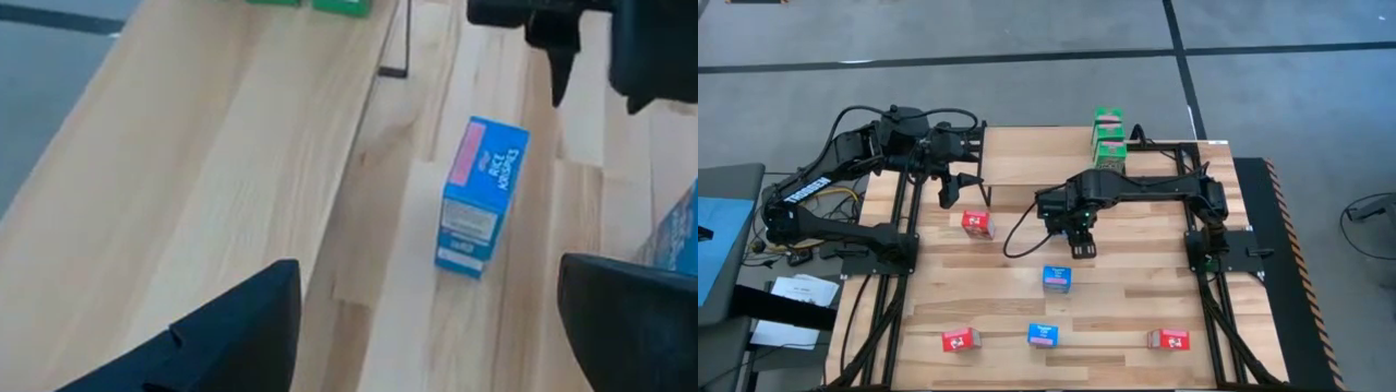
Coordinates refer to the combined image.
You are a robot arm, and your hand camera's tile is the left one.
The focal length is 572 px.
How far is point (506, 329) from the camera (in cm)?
45.1
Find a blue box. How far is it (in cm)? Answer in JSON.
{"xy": [484, 197], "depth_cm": 37.8}
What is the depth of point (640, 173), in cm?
52.6
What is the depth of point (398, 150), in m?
0.545
